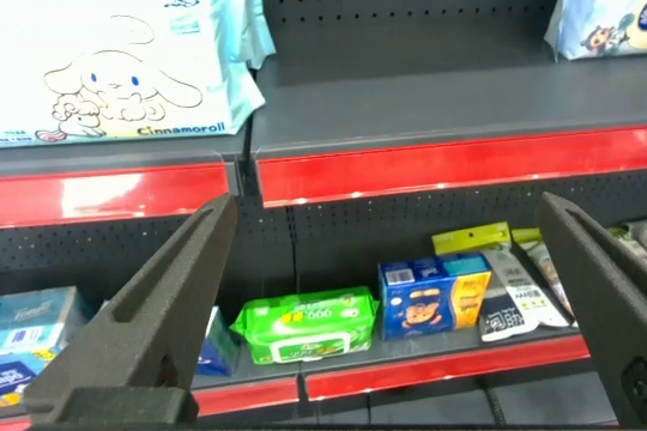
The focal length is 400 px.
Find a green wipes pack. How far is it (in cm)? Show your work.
Location: (307, 327)
Endpoints: (241, 334), (374, 318)
Apparent size = √((374 - 241)² + (334 - 318)²) = 134 px
Actual size ≈ 19.2 cm
Depth = focal length × actual size / apparent size = 400 × 19.2 / 134 = 57.3 cm
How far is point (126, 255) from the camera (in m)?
0.708
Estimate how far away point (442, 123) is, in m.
0.348
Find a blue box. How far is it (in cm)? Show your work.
Location: (435, 286)
Endpoints: (383, 302), (486, 288)
Apparent size = √((486 - 383)² + (302 - 288)²) = 104 px
Actual size ≈ 15.9 cm
Depth = focal length × actual size / apparent size = 400 × 15.9 / 104 = 61.2 cm
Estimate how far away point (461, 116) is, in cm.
35.8
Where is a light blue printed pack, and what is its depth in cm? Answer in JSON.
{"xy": [121, 73], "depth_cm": 30.0}
